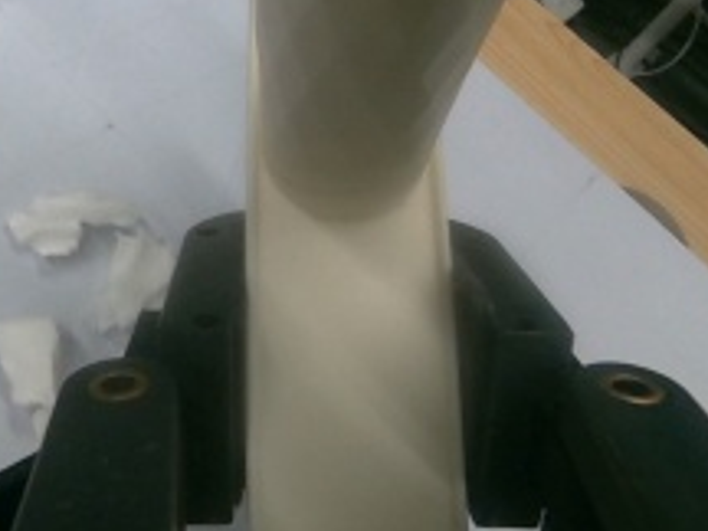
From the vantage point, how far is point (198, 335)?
7.8 cm

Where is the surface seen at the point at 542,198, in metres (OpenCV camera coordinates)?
(0.070, -0.025, 0.278)

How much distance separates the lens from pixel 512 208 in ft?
0.88

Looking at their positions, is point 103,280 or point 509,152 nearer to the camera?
point 103,280

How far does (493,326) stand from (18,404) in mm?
135

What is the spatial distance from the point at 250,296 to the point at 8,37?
0.18 metres

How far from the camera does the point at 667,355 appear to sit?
26.2 cm

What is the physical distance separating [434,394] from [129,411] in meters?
0.04

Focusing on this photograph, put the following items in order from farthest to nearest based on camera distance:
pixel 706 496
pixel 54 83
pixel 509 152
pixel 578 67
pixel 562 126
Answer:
pixel 578 67, pixel 562 126, pixel 509 152, pixel 54 83, pixel 706 496

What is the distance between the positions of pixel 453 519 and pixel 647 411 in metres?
0.03

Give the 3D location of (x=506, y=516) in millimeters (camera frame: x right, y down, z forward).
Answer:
(17, 29, 85)

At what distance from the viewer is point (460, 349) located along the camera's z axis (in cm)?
9.1

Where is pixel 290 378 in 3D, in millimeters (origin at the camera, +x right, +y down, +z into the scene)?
(-8, 14, 87)

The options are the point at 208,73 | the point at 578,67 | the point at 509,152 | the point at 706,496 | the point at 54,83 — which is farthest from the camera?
the point at 578,67

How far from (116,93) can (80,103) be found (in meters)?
0.01

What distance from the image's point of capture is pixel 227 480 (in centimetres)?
7.9

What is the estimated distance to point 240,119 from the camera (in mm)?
242

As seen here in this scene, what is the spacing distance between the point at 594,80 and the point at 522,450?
0.32 meters

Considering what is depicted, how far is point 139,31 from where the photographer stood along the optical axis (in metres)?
0.24

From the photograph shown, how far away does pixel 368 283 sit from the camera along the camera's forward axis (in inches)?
3.63

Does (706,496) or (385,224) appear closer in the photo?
(706,496)

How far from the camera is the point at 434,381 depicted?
0.289ft

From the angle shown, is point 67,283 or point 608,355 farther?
point 608,355
